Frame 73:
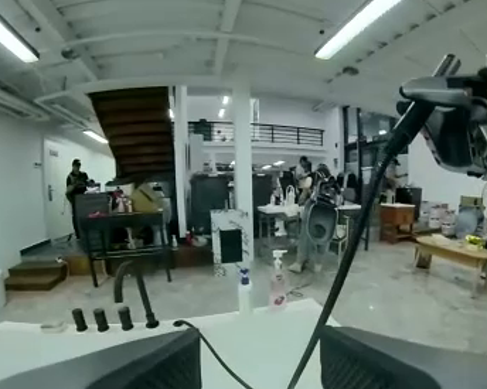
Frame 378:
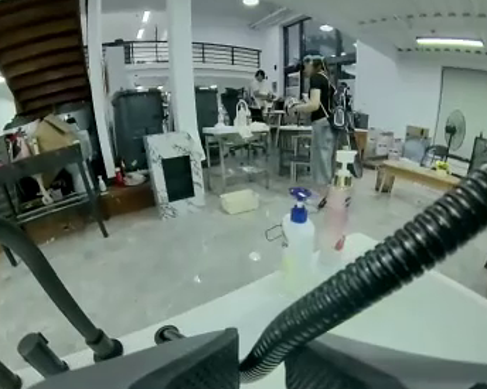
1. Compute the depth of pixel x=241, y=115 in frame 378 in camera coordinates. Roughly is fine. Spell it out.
Two hundred sixty-six centimetres
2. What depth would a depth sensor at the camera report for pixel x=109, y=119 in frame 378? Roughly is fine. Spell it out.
Two hundred thirty-six centimetres
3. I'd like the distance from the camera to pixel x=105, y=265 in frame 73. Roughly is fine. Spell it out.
Two hundred fifty-two centimetres
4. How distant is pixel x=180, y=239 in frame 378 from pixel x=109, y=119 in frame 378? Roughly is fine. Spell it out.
One hundred eighty-three centimetres
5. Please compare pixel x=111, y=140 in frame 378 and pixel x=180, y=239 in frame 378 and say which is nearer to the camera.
Pixel x=180, y=239 in frame 378
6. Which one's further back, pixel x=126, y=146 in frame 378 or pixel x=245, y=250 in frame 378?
Pixel x=126, y=146 in frame 378
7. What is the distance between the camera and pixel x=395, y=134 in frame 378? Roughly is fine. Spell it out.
Four hundred seventy-seven centimetres
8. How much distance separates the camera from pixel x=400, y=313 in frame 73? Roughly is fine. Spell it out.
One hundred thirty-eight centimetres
